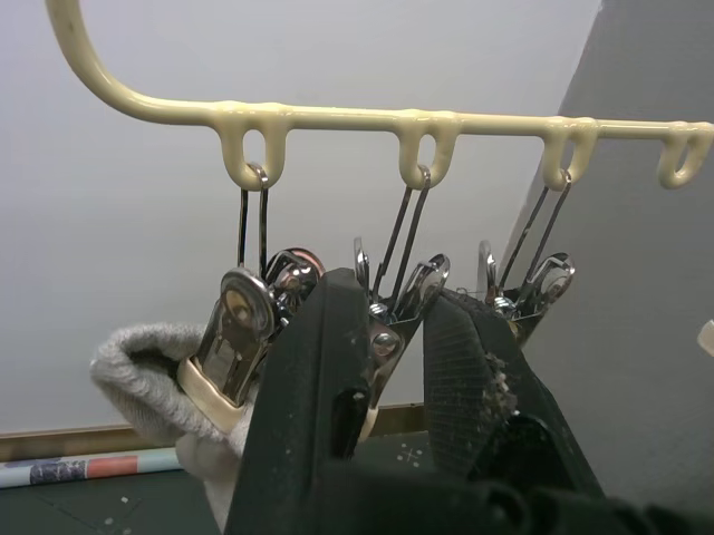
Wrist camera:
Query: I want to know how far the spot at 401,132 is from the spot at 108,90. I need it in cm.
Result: 7.9
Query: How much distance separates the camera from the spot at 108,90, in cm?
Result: 10.7
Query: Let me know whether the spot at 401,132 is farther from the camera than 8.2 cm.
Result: Yes.
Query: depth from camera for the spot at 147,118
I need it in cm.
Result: 11.6
